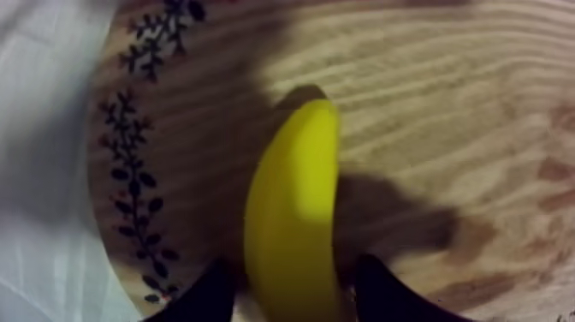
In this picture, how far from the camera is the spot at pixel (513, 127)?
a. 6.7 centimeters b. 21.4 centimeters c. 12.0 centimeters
c
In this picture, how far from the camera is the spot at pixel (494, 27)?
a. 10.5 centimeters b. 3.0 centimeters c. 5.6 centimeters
a
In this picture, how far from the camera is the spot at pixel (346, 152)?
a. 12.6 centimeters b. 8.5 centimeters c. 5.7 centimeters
a
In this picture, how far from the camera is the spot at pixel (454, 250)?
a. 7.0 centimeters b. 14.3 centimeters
b
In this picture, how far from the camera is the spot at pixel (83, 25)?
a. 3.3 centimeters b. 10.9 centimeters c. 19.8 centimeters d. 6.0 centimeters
b
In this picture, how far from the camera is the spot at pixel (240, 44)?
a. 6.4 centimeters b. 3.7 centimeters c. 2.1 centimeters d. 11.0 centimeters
d
